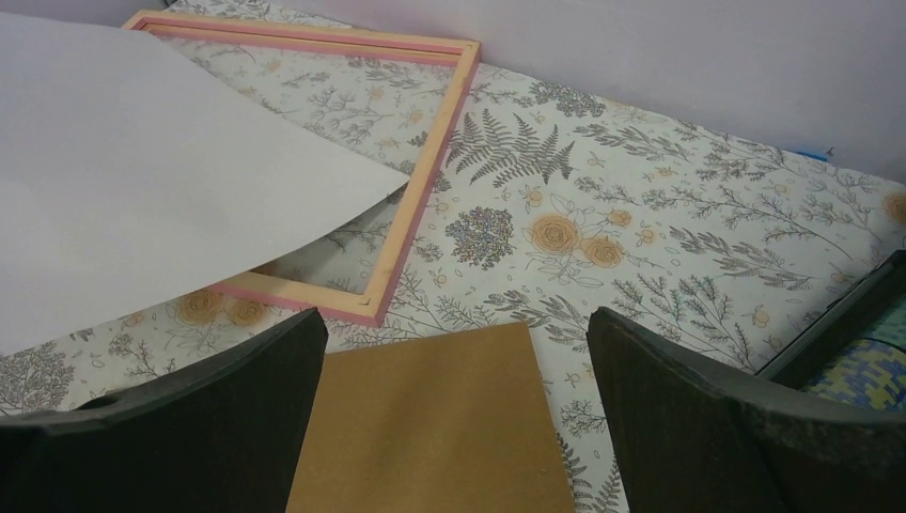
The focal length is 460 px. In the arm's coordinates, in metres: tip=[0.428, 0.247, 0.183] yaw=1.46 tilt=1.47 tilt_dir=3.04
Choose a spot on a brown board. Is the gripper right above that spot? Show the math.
Brown board: at (432, 437)
Spot straight below the gripper: (474, 443)
Offset right in the picture ~ -0.028 m
Offset up in the picture ~ 0.004 m
Picture right, in the arm's axes = (cos(yaw), sin(yaw)) = (cos(1.46), sin(1.46)) = (0.111, 0.994)
Picture up, in the arm's axes = (-sin(yaw), cos(yaw)) = (-0.994, 0.111)
Move = offset right * picture right + offset up * picture up = -0.028 * (0.111, 0.994) + 0.004 * (-0.994, 0.111) = (-0.007, -0.027) m
Target = tip + move = (0.428, 0.247) + (-0.007, -0.027) = (0.421, 0.220) m
Length of the move = sqrt((-0.007)**2 + (-0.027)**2) = 0.028 m
Lined up (within 0.02 m)? 0.028 >= 0.02, so no
